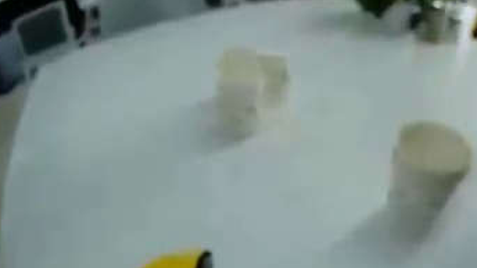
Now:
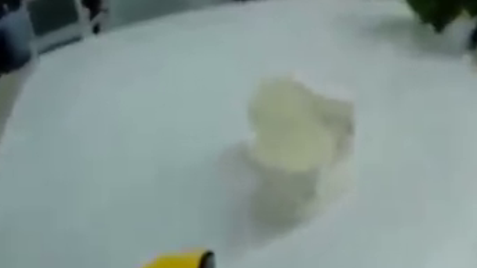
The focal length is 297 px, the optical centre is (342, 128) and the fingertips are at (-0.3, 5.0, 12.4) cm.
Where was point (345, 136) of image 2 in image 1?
[280, 83]
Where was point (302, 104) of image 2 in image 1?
[250, 62]
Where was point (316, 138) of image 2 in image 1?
[256, 84]
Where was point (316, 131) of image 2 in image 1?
[257, 79]
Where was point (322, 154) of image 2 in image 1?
[258, 95]
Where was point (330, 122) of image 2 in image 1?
[267, 72]
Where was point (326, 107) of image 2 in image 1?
[265, 61]
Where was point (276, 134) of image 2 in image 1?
[232, 90]
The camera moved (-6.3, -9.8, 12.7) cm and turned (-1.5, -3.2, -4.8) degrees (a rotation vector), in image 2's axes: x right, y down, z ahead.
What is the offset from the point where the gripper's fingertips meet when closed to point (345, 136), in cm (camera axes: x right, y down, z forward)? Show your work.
Same point in image 1: (280, 83)
Lens distortion: small
Without the rotation = (280, 83) rotated by (1.5, 3.2, 4.8) degrees = (301, 71)
Disparity in y = 71 - 136 = -65 px
Pixels from centre = 71 - 128 = -57 px
Depth = (focal length × move down - pixels from centre × move ahead) / disparity = (297 × (-9.8) - (-57) × 12.7) / (-65) = (-2910.6 - (-723.9)) / (-65) = -2186.7 / (-65) = 33.6 cm
Right of the camera = (x - centre x) × depth / focal length = (345 - 342) × 33.6 / 297 = 0.3 cm
Down from the camera = (y - centre y) × depth / focal length = (136 - 128) × 33.6 / 297 = 0.9 cm
From the fingertips = (right, down, depth) - fingertips = (0.3, 0.9, 33.6) - (-0.3, 5.0, 12.4) = (0.6, -4.1, 21.2) cm
Between the fingers? no
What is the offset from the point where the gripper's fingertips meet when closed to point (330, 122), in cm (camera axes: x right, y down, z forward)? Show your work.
Same point in image 1: (267, 72)
Lens distortion: small
Without the rotation = (267, 72) rotated by (1.5, 3.2, 4.8) degrees = (289, 59)
Disparity in y = 59 - 122 = -63 px
Pixels from centre = 59 - 128 = -69 px
Depth = (focal length × move down - pixels from centre × move ahead) / disparity = (297 × (-9.8) - (-69) × 12.7) / (-63) = (-2910.6 - (-876.3)) / (-63) = -2034.3 / (-63) = 32.3 cm
Right of the camera = (x - centre x) × depth / focal length = (330 - 342) × 32.3 / 297 = -1.3 cm
Down from the camera = (y - centre y) × depth / focal length = (122 - 128) × 32.3 / 297 = -0.7 cm
From the fingertips = (right, down, depth) - fingertips = (-1.3, -0.7, 32.3) - (-0.3, 5.0, 12.4) = (-1.0, -5.7, 19.9) cm
Between the fingers? no
